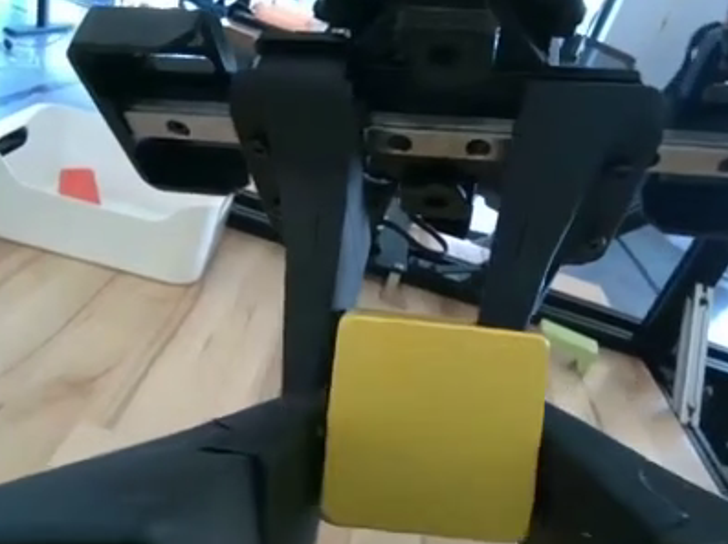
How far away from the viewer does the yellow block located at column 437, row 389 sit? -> Close to 87 millimeters.
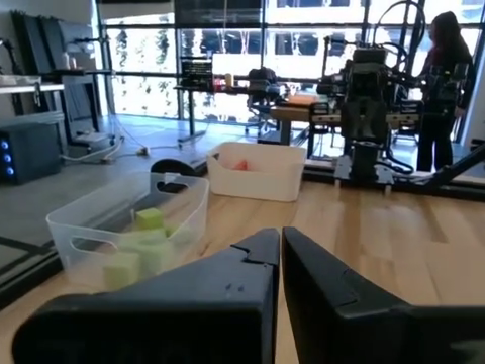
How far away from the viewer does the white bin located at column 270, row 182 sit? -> Close to 628 millimeters.
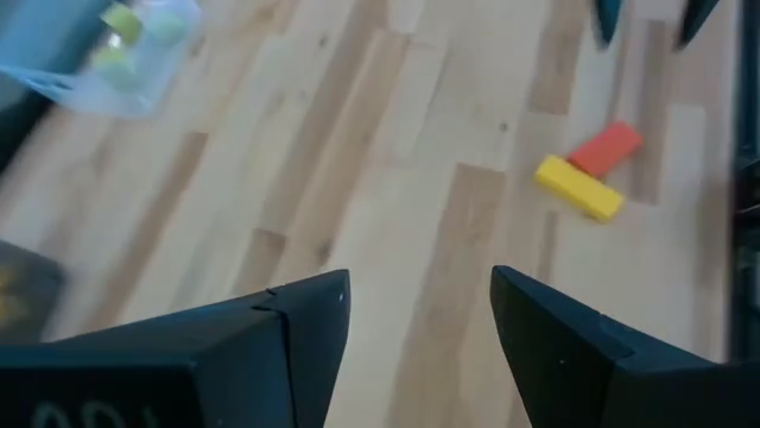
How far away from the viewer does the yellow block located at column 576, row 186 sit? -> Close to 333 millimeters.
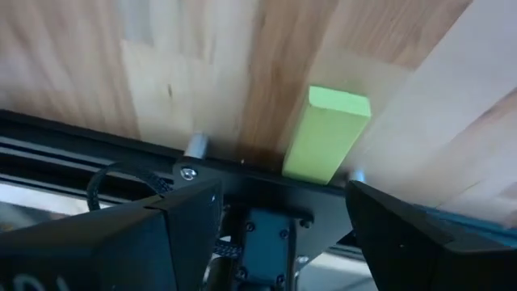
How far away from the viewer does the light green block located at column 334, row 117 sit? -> Close to 131 millimeters.
